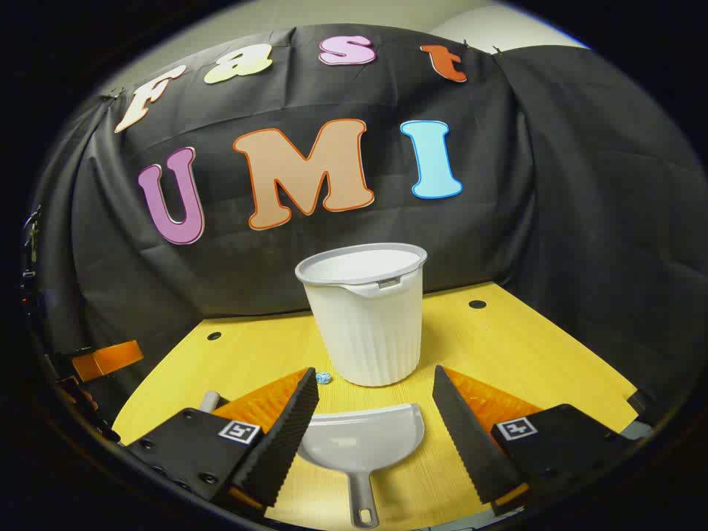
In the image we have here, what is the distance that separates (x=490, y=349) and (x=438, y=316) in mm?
185

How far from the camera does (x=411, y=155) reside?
0.540m

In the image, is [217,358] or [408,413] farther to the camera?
[217,358]

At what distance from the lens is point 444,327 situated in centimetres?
50.6

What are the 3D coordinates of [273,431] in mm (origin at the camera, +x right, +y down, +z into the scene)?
(-35, 75, 69)

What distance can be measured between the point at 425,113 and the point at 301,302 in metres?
0.710

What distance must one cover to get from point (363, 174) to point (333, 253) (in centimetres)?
24.2

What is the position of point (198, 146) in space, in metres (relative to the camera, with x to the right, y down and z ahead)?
(-0.427, -0.362, 0.454)

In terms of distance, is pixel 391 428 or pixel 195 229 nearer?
pixel 391 428

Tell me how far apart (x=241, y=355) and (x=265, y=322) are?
17.2cm

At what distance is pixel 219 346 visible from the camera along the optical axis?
559 millimetres

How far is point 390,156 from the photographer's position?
0.538 m

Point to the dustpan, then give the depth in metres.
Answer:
(361, 442), 0.247 metres

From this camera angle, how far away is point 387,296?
0.299 meters

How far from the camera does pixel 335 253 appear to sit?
0.514 m

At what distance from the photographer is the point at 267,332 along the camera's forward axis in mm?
616

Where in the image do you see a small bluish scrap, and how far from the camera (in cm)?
(324, 377), 39.1 cm

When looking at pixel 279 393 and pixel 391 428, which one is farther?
pixel 391 428

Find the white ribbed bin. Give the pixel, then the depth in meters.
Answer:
[366, 324], 0.314 meters

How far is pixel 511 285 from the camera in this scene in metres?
0.733
